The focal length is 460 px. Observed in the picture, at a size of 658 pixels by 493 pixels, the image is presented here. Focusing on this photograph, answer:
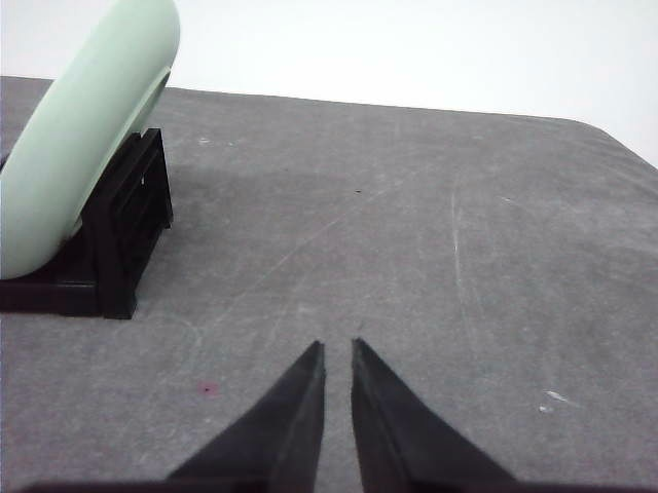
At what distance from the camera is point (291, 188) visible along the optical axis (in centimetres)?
44.8

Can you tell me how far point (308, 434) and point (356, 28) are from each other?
64.3 centimetres

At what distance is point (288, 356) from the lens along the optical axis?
0.271 meters

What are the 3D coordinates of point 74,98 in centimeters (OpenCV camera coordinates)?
(-11.1, -6.2, 19.7)

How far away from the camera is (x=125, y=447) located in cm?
21.8

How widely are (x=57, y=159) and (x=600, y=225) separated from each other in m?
0.438

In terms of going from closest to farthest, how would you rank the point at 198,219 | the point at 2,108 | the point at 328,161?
the point at 198,219 → the point at 328,161 → the point at 2,108

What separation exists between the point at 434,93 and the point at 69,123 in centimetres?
57.7

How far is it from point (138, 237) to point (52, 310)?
6.5 centimetres

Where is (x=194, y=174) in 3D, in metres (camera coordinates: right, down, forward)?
(-0.140, -0.070, 0.456)

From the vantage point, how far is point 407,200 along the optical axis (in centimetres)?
44.8

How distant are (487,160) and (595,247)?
0.600ft

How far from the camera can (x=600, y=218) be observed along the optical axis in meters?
0.451

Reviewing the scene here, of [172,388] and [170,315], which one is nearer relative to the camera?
[172,388]

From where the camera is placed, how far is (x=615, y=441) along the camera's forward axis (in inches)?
9.58

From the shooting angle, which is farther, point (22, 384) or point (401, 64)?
point (401, 64)

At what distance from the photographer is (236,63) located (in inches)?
26.00

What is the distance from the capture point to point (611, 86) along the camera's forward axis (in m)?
0.679

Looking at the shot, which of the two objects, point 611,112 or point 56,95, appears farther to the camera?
point 611,112

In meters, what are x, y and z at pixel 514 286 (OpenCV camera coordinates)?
(0.132, 0.030, 0.348)

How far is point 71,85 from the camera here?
7.70 inches

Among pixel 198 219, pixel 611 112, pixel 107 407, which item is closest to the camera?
pixel 107 407

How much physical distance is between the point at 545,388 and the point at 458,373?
5.0 cm
